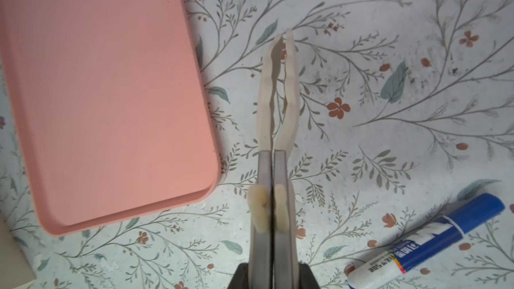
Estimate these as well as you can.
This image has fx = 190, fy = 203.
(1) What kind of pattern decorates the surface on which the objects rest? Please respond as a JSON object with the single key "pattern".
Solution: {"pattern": "floral, with leafy branches"}
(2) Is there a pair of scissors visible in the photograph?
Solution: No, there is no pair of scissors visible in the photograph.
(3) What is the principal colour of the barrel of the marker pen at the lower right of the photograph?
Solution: Blue and white
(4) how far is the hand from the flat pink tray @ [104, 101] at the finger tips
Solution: 27.4 centimeters.
